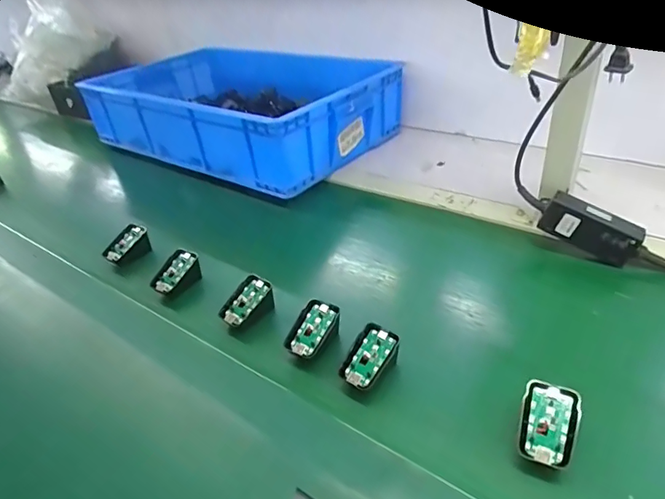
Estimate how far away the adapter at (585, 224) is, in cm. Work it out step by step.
Endpoints: (546, 206), (637, 252)
Actual size ≈ 12.9 cm
Size in the image = sqrt((637 - 546)^2 + (252 - 206)^2) = 102 px
Focal length ≈ 470 px
Depth = focal length * actual size / size in the image = 470 * 12.9 / 102 = 59.4 cm
